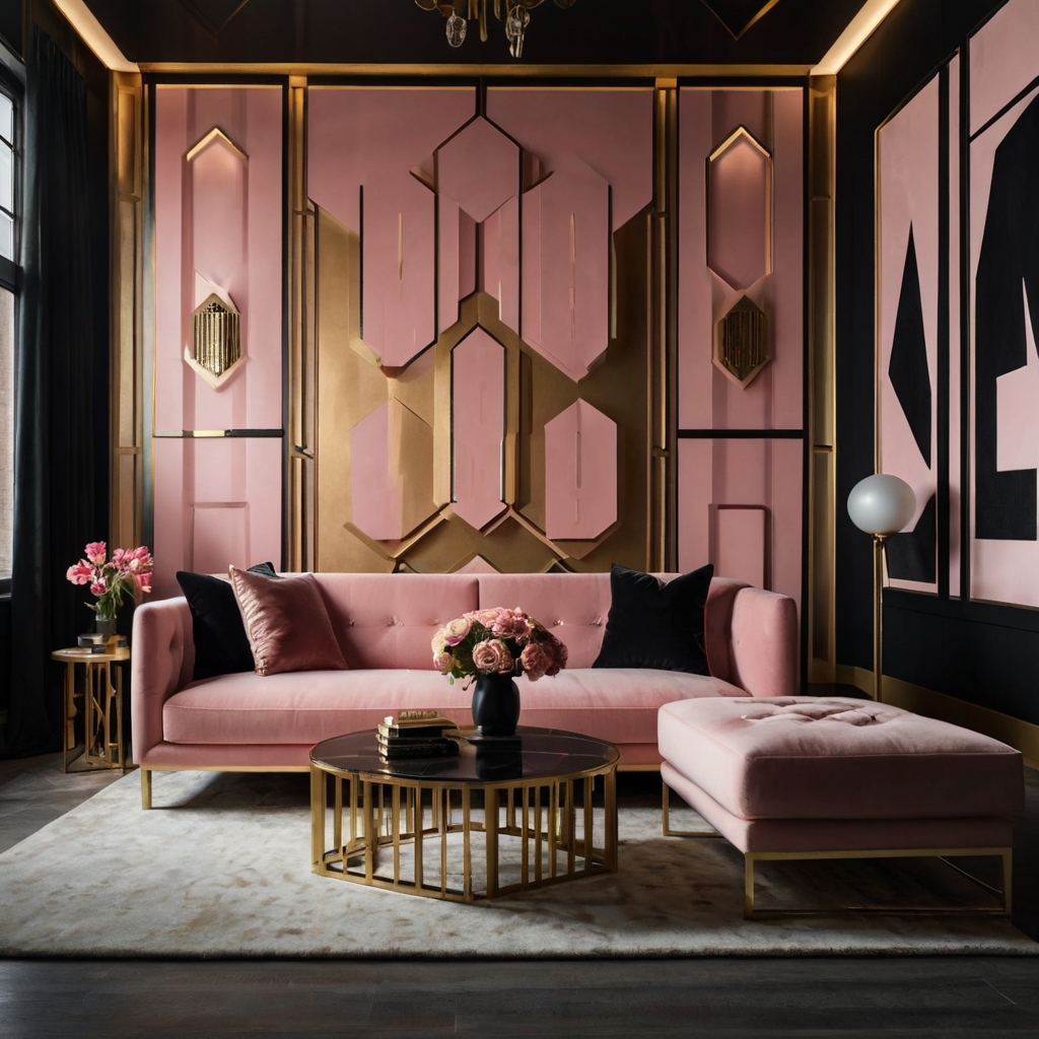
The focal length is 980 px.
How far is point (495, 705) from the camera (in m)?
2.801
